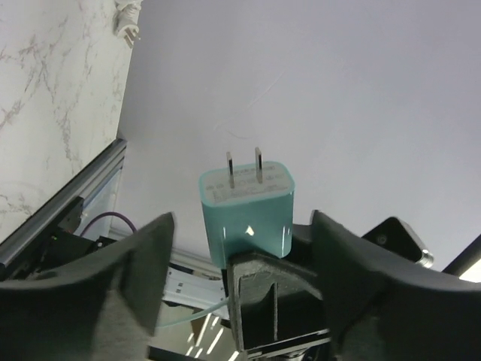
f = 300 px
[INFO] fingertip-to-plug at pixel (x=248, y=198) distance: 3.1 cm
